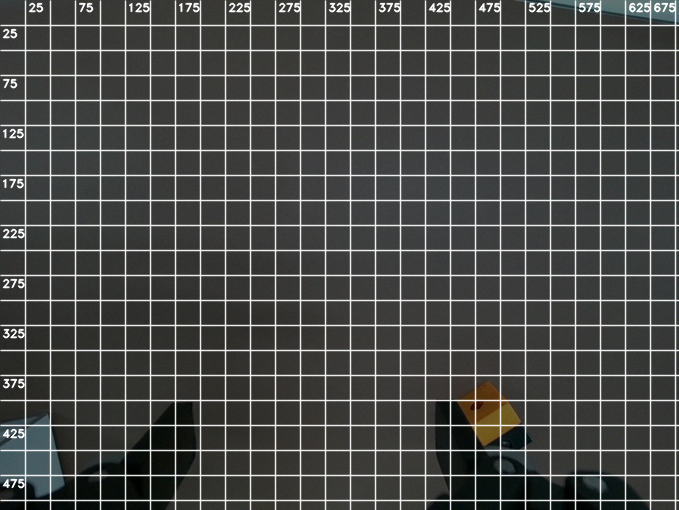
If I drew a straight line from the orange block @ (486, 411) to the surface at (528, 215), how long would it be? around 280 mm
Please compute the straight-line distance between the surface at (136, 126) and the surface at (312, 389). around 447 mm
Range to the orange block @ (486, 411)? around 547 mm
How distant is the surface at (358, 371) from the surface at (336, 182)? around 275 mm
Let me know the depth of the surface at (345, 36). around 559 mm
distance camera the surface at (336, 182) around 577 mm
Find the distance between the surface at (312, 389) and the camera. around 603 mm
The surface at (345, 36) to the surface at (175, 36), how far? around 231 mm
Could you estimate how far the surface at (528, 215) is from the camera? around 586 mm
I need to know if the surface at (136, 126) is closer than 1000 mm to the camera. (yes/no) yes
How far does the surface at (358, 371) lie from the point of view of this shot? around 602 mm
